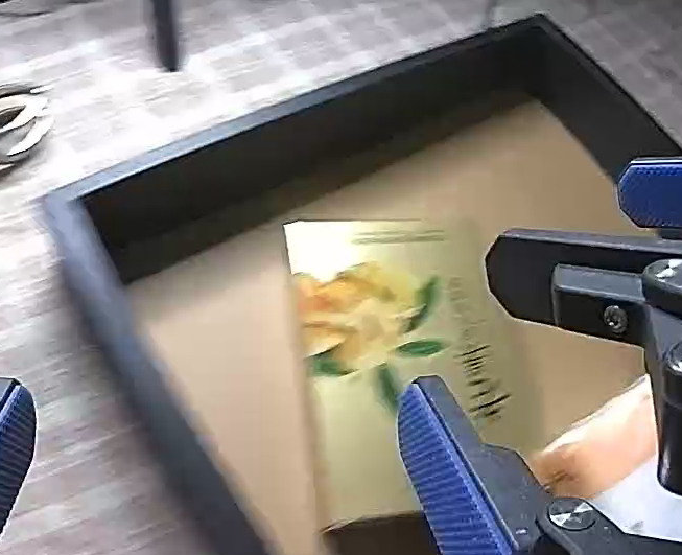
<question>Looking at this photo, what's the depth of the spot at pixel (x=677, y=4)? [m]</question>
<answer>0.522 m.</answer>
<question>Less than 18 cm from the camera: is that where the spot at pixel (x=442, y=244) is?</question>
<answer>No.</answer>
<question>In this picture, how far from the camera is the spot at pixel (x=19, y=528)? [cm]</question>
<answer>20.1 cm.</answer>
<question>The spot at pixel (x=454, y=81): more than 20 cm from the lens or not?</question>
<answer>Yes.</answer>
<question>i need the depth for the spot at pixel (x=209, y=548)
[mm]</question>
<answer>217 mm.</answer>
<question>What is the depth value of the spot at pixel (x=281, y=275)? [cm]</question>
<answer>27.8 cm.</answer>
